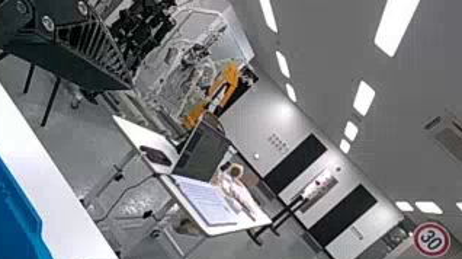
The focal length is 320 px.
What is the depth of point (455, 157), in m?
3.963
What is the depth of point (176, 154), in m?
1.459
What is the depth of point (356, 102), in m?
5.351
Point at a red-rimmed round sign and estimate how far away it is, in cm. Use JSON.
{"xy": [432, 236], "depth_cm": 422.5}
